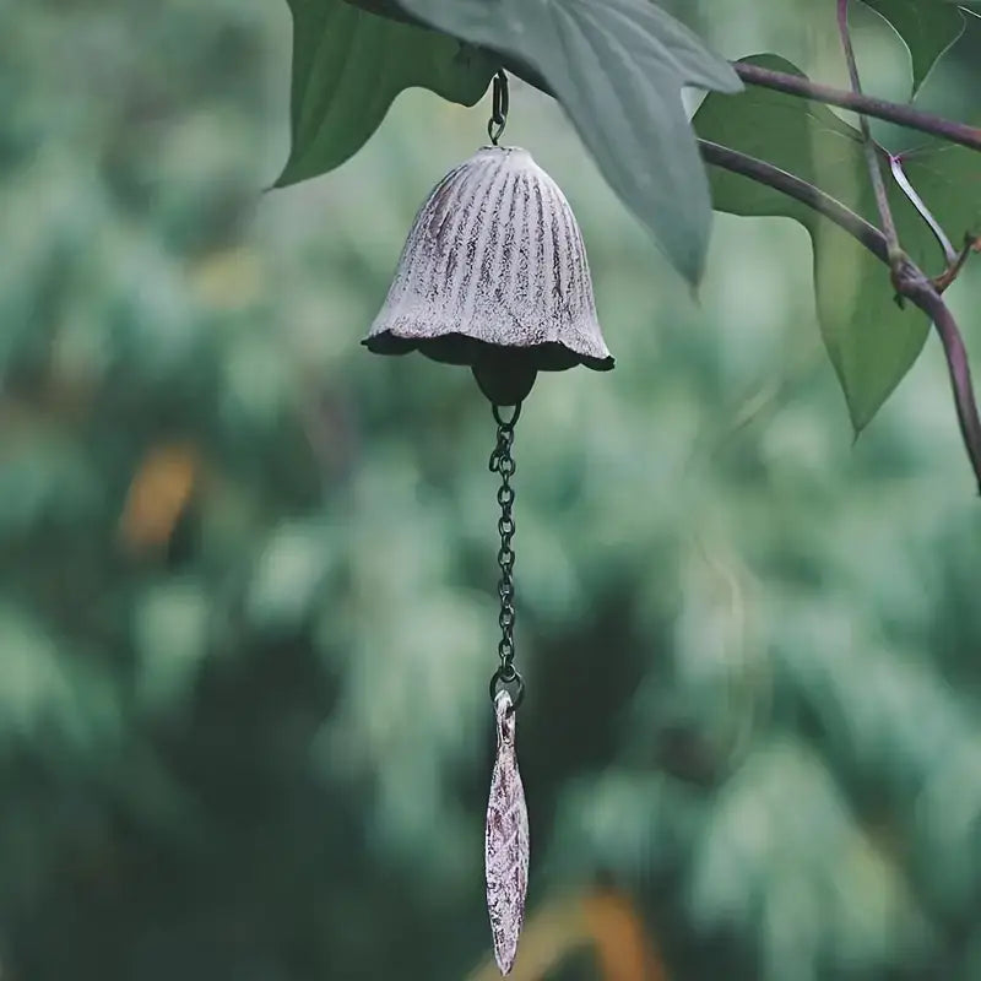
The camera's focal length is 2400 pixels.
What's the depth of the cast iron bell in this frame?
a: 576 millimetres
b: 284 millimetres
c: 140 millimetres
a: 576 millimetres
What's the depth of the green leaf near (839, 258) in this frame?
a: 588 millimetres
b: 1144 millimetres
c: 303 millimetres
a: 588 millimetres
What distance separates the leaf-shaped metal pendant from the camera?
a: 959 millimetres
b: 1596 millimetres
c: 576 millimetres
c: 576 millimetres
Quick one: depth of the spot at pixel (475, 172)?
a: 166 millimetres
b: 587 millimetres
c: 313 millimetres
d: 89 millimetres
b: 587 millimetres
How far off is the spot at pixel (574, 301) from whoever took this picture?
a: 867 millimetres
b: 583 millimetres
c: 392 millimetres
b: 583 millimetres
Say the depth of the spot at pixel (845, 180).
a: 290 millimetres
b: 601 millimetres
b: 601 millimetres
